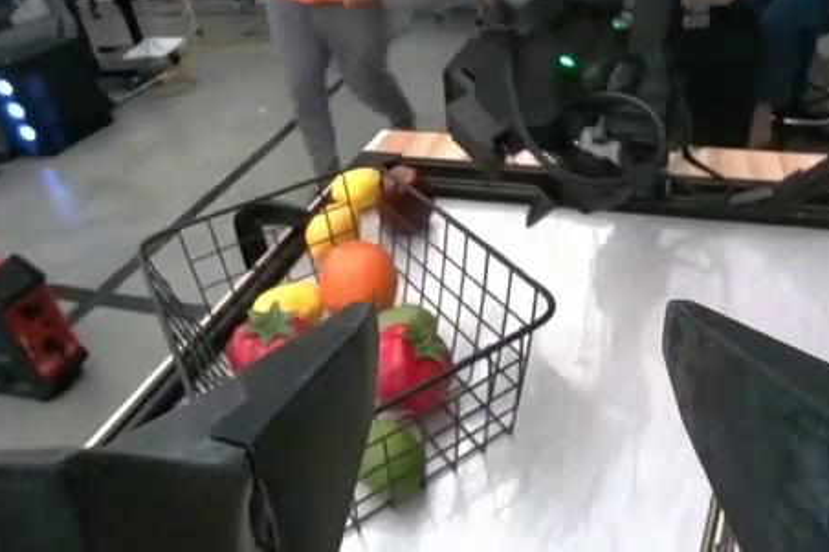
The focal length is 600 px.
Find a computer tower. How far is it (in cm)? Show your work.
Location: (50, 103)
Opposite edges: (25, 46), (64, 149)
Apparent size = √((64 − 25)² + (149 − 46)²) = 110 px
Actual size ≈ 52.9 cm
Distance from the camera = focal length × actual size ÷ apparent size = 600 × 52.9 ÷ 110 = 288.5 cm
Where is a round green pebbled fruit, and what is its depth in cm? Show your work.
Location: (393, 457)
Opposite edges: (386, 497), (405, 428)
Apparent size = √((405 − 386)² + (497 − 428)²) = 72 px
Actual size ≈ 4.9 cm
Distance from the camera = focal length × actual size ÷ apparent size = 600 × 4.9 ÷ 72 = 40.8 cm
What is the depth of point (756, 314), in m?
0.540
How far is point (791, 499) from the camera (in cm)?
7.2
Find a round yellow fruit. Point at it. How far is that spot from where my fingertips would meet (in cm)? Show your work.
Where the fingertips would meet: pixel (521, 331), depth ≈ 11.0 cm
Round yellow fruit: pixel (296, 298), depth ≈ 52.9 cm
Forward = object depth − fingertip depth = 52.9 − 11.0 = 41.9 cm
Right of the fingertips ≈ -16.2 cm
Down from the fingertips ≈ 4.4 cm
Straight-line distance = √(forward² + right² + down²) = √(41.9² + (-16.2)² + 4.4²) = 45.1 cm
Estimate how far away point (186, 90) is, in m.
3.819
